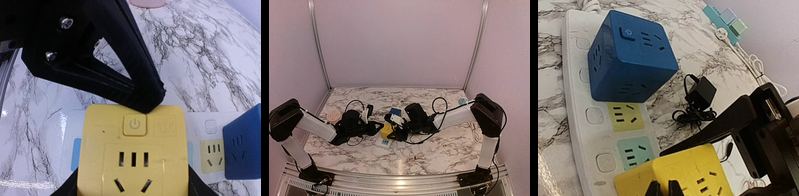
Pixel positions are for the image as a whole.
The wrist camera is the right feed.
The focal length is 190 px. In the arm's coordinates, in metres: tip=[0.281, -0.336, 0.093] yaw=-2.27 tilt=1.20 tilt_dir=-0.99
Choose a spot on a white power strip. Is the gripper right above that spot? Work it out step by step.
White power strip: pixel (578, 101)
Going straight down, the gripper lands at: (634, 194)
Offset right in the image ≈ -0.048 m
Offset up in the image ≈ 0.073 m
Image right, in the arm's axes = (cos(yaw), sin(yaw)) = (cos(-2.27), sin(-2.27)) = (-0.644, -0.765)
Image up, in the arm's axes = (-sin(yaw), cos(yaw)) = (0.765, -0.644)
Move = offset right × image right + offset up × image up = -0.048 × (-0.644, -0.765) + 0.073 × (0.765, -0.644) = (0.087, -0.010) m
New position = tip + move = (0.281, -0.336) + (0.087, -0.010) = (0.368, -0.346) m
Distance to move = √(0.087² + (-0.010)²) = 0.088 m
Lined up (within 0.02 m)? 0.088 ≥ 0.02, so no
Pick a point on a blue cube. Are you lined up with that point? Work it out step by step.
Blue cube: pixel (628, 56)
Going straight down, the gripper lands at: (634, 194)
Offset right in the image ≈ -0.029 m
Offset up in the image ≈ 0.088 m
Image right, in the arm's axes = (cos(yaw), sin(yaw)) = (cos(-2.27), sin(-2.27)) = (-0.644, -0.765)
Image up, in the arm's axes = (-sin(yaw), cos(yaw)) = (0.765, -0.644)
Move = offset right × image right + offset up × image up = -0.029 × (-0.644, -0.765) + 0.088 × (0.765, -0.644) = (0.086, -0.034) m
New position = tip + move = (0.281, -0.336) + (0.086, -0.034) = (0.367, -0.370) m
Distance to move = √(0.086² + (-0.034)²) = 0.092 m
Lined up (within 0.02 m)? 0.092 ≥ 0.02, so no
